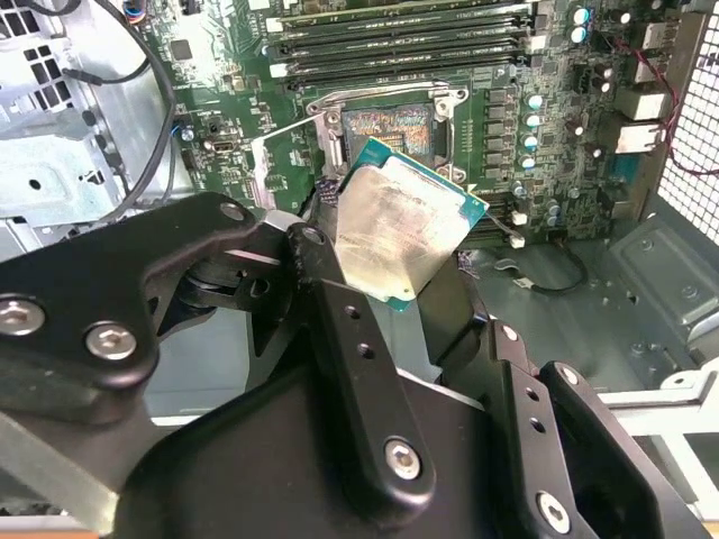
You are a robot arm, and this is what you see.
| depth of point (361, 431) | 6.3 centimetres |
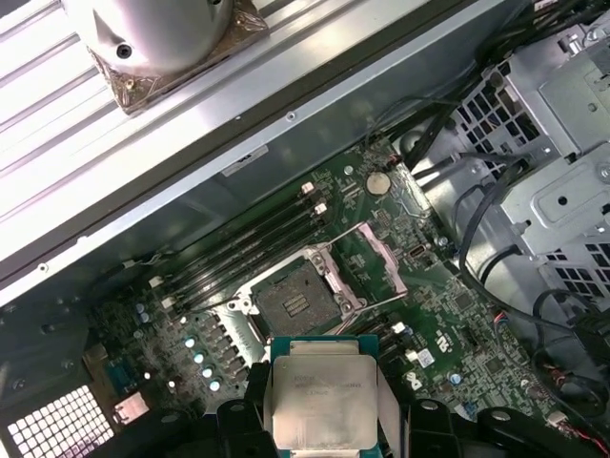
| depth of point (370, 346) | 16.6 centimetres |
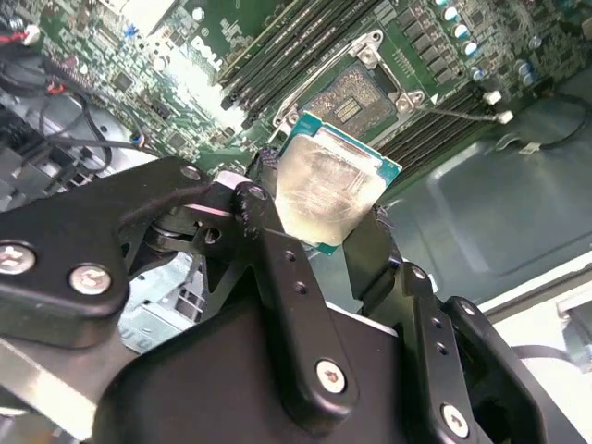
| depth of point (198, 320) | 32.7 centimetres |
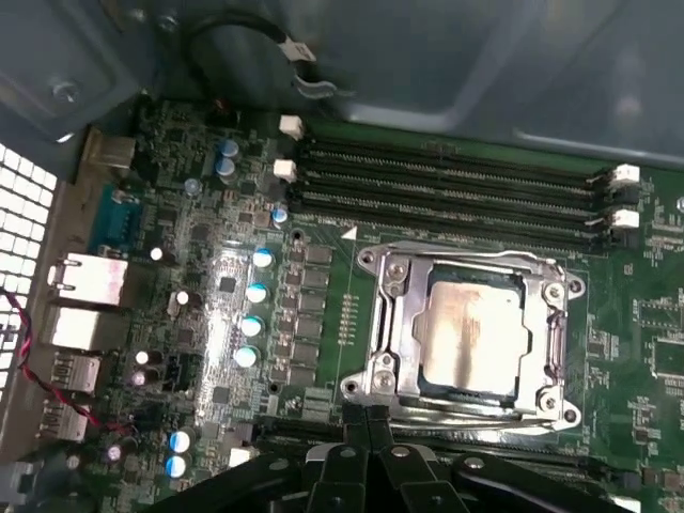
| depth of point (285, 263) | 18.5 centimetres |
